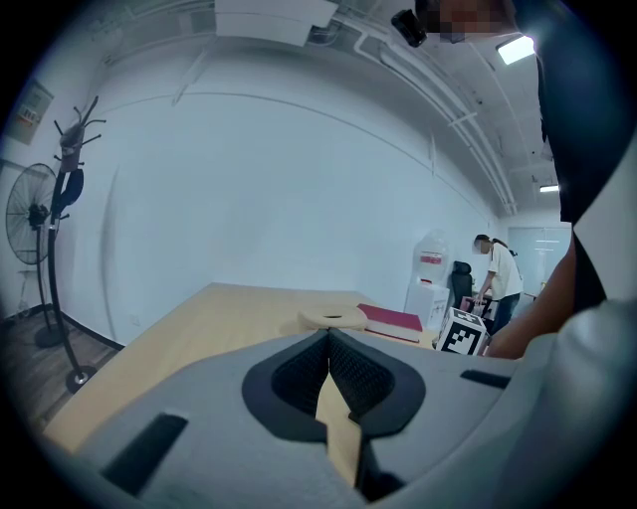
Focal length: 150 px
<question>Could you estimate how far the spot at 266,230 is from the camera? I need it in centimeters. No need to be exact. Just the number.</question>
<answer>89</answer>
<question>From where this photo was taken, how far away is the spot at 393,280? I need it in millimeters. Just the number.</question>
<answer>1246</answer>
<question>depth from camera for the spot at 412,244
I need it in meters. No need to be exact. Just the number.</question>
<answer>1.30</answer>
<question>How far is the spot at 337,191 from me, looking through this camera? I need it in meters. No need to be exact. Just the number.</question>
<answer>1.02</answer>
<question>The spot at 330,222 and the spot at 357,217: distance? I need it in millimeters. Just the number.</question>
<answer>223</answer>
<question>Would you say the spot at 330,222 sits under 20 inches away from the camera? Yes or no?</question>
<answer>No.</answer>
